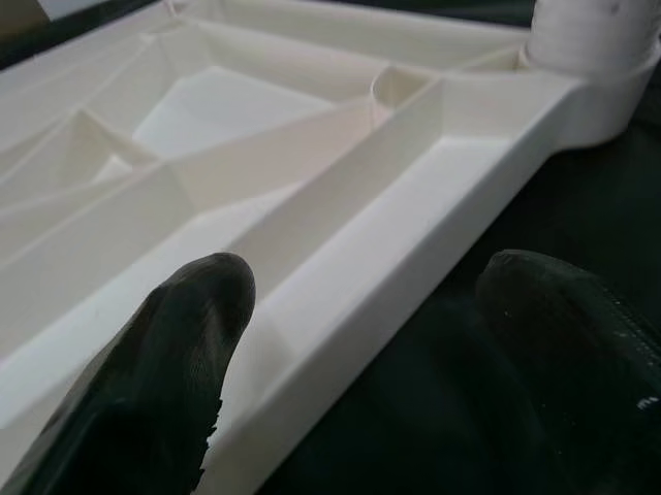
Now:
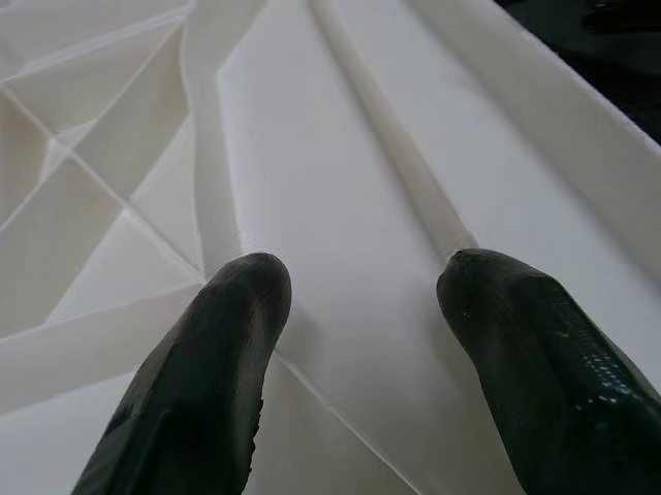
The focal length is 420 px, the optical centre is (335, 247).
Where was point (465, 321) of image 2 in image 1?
on the gripper
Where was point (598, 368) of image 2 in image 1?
on the gripper
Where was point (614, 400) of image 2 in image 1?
on the gripper
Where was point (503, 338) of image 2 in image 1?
on the gripper
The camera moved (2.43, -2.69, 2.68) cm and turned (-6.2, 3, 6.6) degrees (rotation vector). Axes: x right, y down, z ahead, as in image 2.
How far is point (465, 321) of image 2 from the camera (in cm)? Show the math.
Same point in image 1: it moves with the camera, so can't triangulate
Depth by eye ≈ 9.0 cm
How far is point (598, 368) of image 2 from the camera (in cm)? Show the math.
Same point in image 1: it moves with the camera, so can't triangulate
Depth by eye ≈ 5.8 cm
